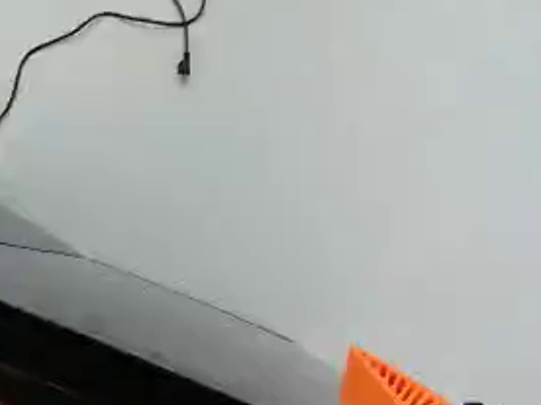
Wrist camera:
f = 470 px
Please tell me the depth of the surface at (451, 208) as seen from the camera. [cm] 112.5 centimeters
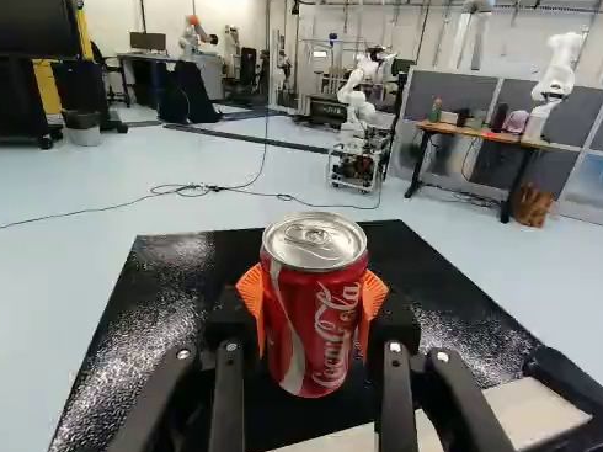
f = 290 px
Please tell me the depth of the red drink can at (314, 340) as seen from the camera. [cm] 15.8 centimeters
